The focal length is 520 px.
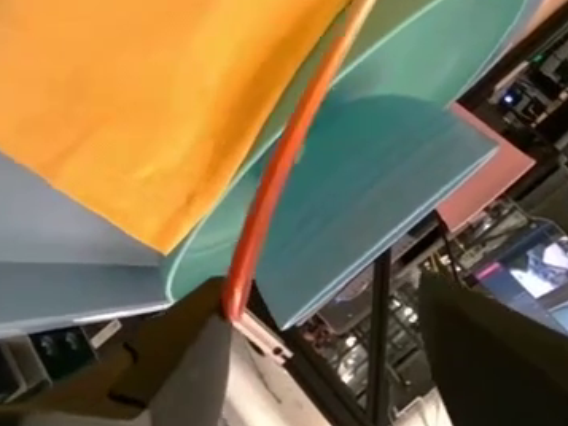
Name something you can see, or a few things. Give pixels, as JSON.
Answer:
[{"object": "orange handle", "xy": [285, 162]}]

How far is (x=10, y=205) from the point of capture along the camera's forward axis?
0.16 m

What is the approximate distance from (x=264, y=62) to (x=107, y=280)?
0.15 meters

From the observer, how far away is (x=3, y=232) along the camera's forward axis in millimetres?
173

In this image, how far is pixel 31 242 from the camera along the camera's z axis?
192 mm

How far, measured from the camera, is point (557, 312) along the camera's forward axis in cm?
149.8

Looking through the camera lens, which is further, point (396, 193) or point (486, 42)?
point (486, 42)

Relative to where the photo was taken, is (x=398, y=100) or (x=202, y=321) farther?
(x=398, y=100)

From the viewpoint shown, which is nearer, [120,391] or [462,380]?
[120,391]

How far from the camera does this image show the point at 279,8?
0.517ft

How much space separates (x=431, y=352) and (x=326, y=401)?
0.55 m

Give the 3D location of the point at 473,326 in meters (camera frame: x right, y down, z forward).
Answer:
(0.030, 0.018, 0.083)

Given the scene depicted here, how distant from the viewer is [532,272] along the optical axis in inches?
58.73

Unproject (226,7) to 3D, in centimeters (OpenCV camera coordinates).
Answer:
(-1.5, -5.4, 13.3)

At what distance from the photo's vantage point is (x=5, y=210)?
0.16 metres

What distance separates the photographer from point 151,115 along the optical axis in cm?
14.6

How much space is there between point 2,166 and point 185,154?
2.07 inches
